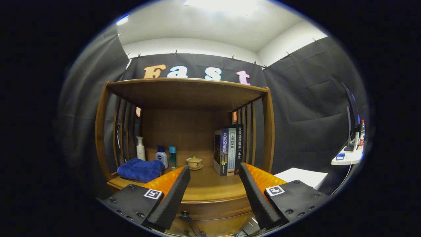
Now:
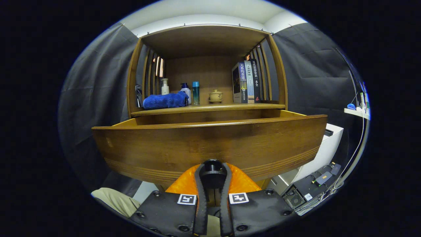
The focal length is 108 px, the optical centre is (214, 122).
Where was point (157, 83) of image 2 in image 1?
[131, 141]
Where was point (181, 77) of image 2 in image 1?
[158, 132]
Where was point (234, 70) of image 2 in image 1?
[216, 134]
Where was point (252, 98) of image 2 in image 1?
[232, 171]
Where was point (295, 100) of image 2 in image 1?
[280, 146]
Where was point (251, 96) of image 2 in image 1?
[231, 170]
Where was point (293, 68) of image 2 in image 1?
[282, 113]
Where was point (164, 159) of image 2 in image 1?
out of view
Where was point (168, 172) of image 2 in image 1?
out of view
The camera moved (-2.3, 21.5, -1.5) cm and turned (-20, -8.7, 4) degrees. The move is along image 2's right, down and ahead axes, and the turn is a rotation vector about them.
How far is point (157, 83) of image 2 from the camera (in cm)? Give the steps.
Match in image 1: (131, 141)
Lens distortion: too large to triangulate
Depth ≈ 48.0 cm
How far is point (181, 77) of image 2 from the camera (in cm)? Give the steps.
Match in image 1: (158, 132)
Lens distortion: too large to triangulate
Depth ≈ 59.0 cm
